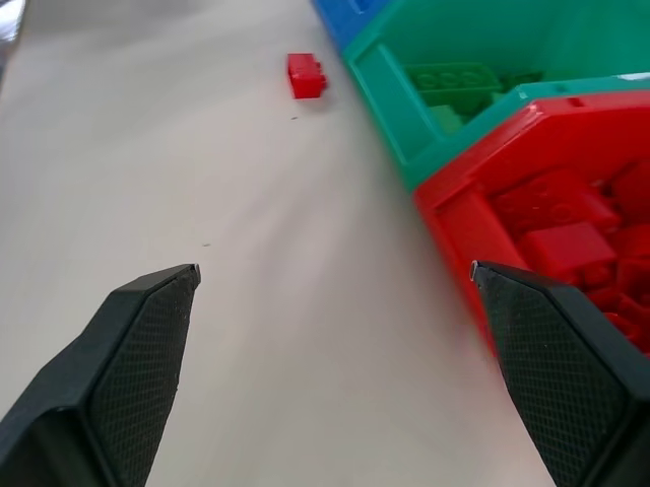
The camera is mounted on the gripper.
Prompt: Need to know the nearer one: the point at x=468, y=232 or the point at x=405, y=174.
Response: point at x=468, y=232

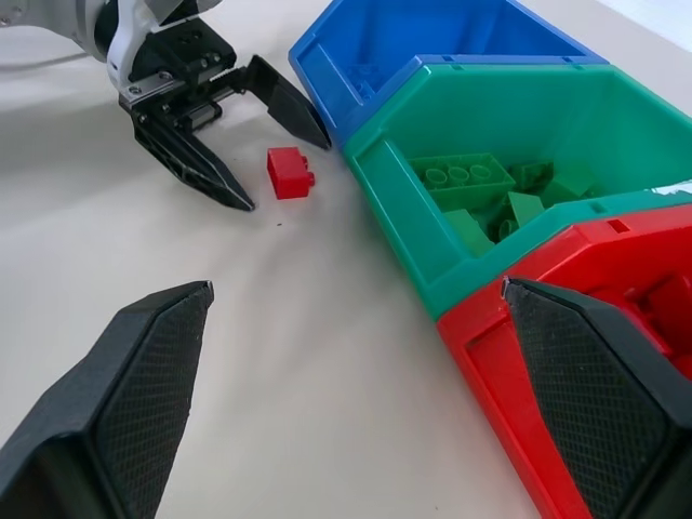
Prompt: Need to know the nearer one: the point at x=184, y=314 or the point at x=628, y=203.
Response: point at x=184, y=314

